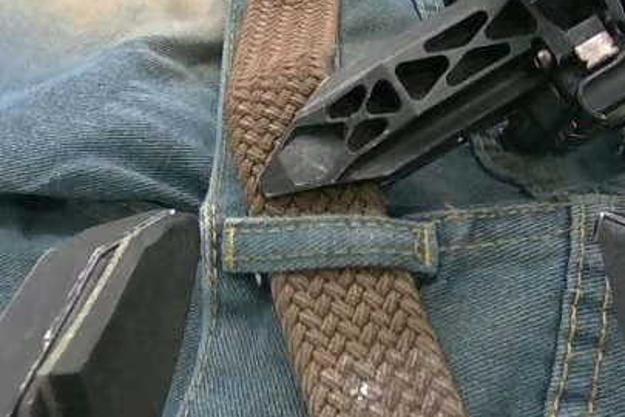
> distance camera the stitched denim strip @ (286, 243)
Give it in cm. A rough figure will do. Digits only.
12
